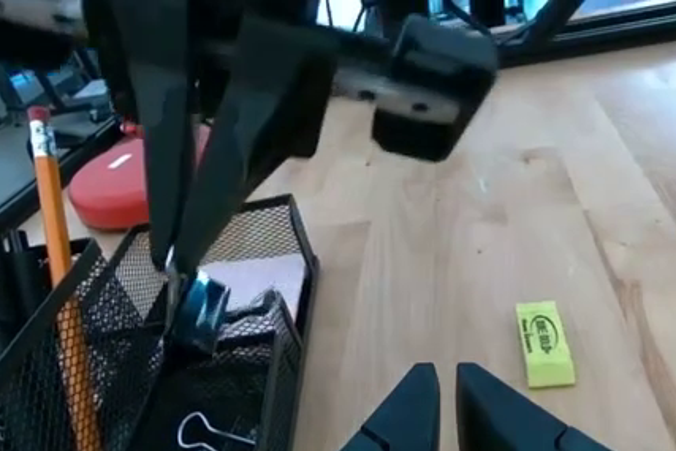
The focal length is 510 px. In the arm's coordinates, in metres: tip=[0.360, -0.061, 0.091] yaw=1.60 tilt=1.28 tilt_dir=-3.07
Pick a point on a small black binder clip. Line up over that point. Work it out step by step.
Small black binder clip: at (200, 310)
Where the gripper would land: below the picture
Gap right in the picture ≈ -0.073 m
Gap up in the picture ≈ 0.047 m
Picture right, in the arm's axes = (cos(yaw), sin(yaw)) = (cos(1.60), sin(1.60)) = (-0.029, 1.000)
Picture up, in the arm's axes = (-sin(yaw), cos(yaw)) = (-1.000, -0.029)
Move = gap right * picture right + gap up * picture up = -0.073 * (-0.029, 1.000) + 0.047 * (-1.000, -0.029) = (-0.045, -0.074) m
New position = tip + move = (0.360, -0.061) + (-0.045, -0.074) = (0.315, -0.135) m
Distance to move = sqrt((-0.045)^2 + (-0.074)^2) = 0.087 m
Lined up to begin with (within 0.02 m)? 0.087 >= 0.02, so no
